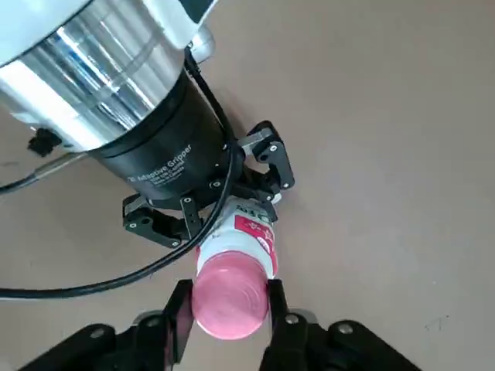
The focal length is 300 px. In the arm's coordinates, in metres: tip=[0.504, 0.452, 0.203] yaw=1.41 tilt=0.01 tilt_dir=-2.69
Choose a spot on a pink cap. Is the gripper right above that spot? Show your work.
Pink cap: pixel (227, 302)
Where the gripper would land: (232, 291)
Offset right in the image ≈ -0.002 m
Offset up in the image ≈ -0.001 m
Image right, in the arm's axes = (cos(yaw), sin(yaw)) = (cos(1.41), sin(1.41)) = (0.160, 0.987)
Image up, in the arm's axes = (-sin(yaw), cos(yaw)) = (-0.987, 0.160)
Move = offset right × image right + offset up × image up = -0.002 × (0.160, 0.987) + (-0.001) × (-0.987, 0.160) = (0.001, -0.002) m
Goal = tip + move = (0.504, 0.452) + (0.001, -0.002) = (0.505, 0.450) m
Length of the move = √(0.001² + (-0.002)²) = 0.002 m
Lined up (within 0.02 m)? 0.002 < 0.02, so yes
